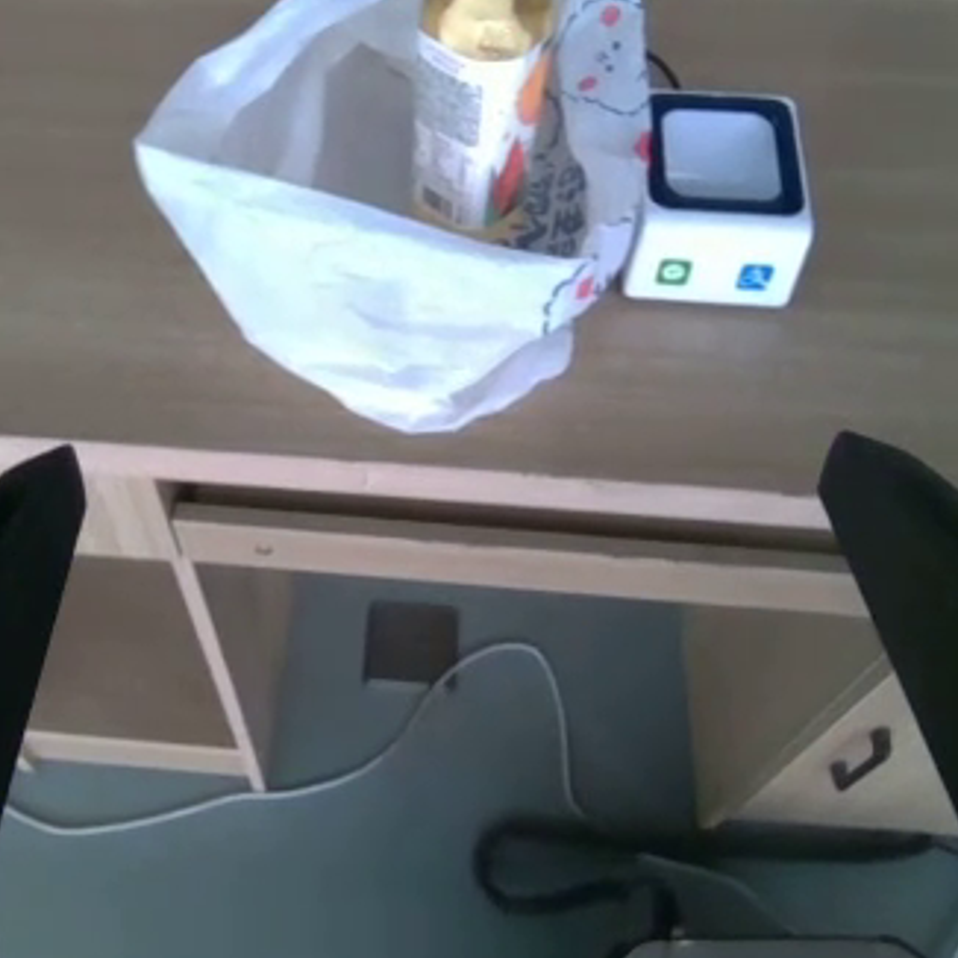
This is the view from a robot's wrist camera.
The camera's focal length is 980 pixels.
Against the bag at (407, 315), is the bottle down or up in the picture?

Up

in this photo, which way does the white barcode scanner have to slide to end up at the bag at (407, 315): right or left?

Left

When the white barcode scanner is moved to the bottle, does it go right or left in the photo?

Left

